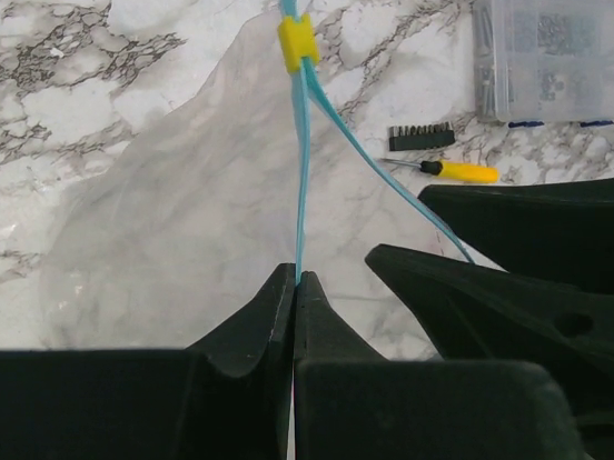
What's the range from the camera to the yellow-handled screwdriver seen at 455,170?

442 mm.

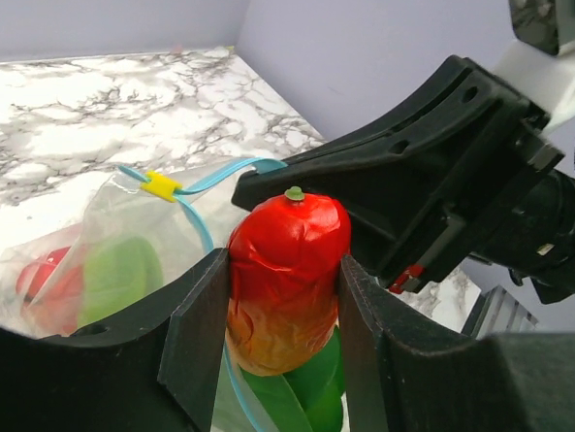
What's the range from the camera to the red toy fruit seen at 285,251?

128 mm.

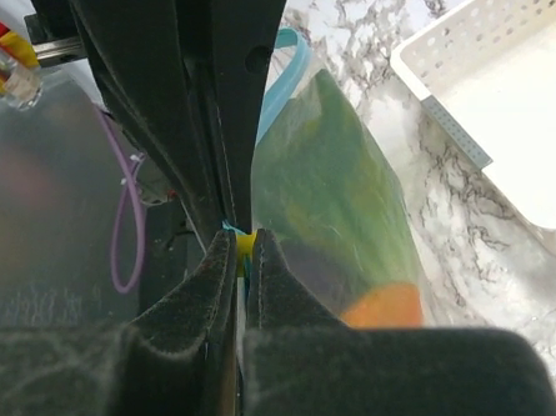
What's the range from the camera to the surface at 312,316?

84 mm.

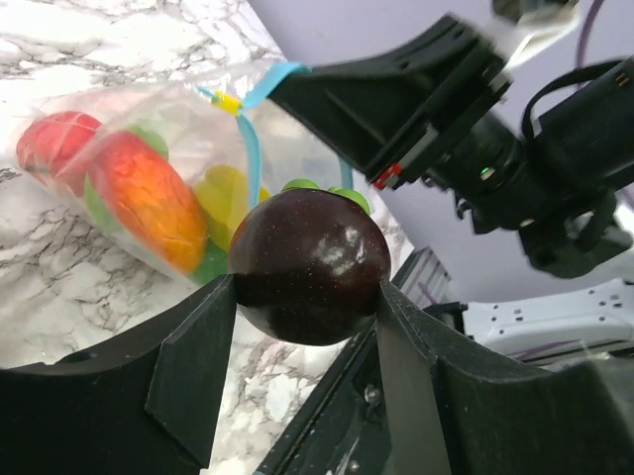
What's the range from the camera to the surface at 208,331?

110 mm.

